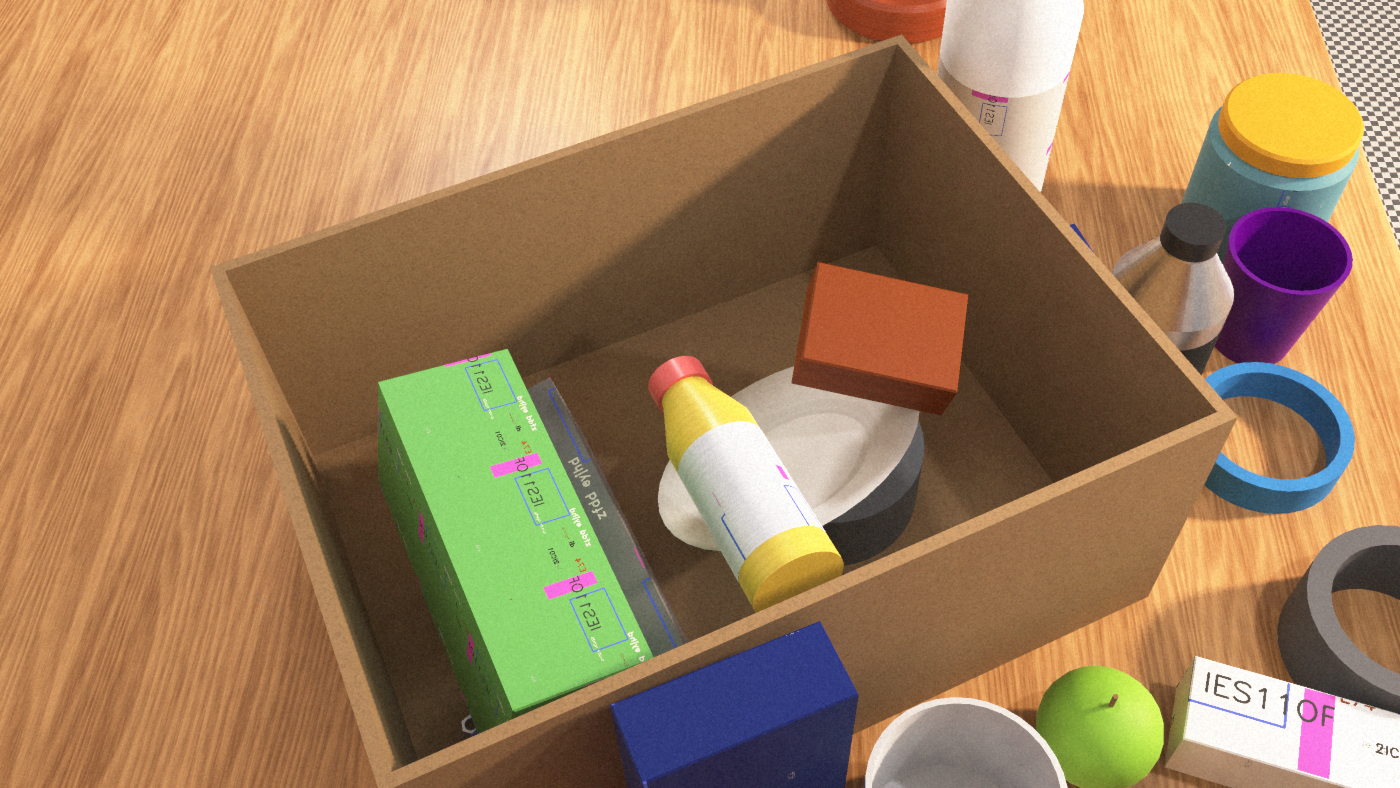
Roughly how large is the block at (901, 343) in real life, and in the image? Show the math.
True size ≈ 7.9 cm
Edge pixels: (802, 322), (960, 356)
Size in the image = sqrt((960 - 802)^2 + (356 - 322)^2) = 162 px
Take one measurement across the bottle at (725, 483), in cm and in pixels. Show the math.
True size ≈ 4.4 cm
Edge pixels: (694, 502), (776, 455)
Size in the image = sqrt((776 - 694)^2 + (502 - 455)^2) = 95 px
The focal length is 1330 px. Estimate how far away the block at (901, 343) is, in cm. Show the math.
Distance from the camera = focal length * true size / size in the image = 1330 * 7.9 / 162 = 64.9 cm
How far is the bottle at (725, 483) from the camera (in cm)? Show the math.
Distance from the camera = focal length * true size / size in the image = 1330 * 4.4 / 95 = 61.6 cm
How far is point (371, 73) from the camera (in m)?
1.020
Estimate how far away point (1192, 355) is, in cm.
72.1
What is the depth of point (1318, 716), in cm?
65.0
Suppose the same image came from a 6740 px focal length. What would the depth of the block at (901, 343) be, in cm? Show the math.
Distance from the camera = focal length * true size / size in the image = 6740 * 7.9 / 162 = 328.7 cm
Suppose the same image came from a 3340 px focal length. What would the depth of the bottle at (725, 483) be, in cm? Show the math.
Distance from the camera = focal length * true size / size in the image = 3340 * 4.4 / 95 = 154.7 cm
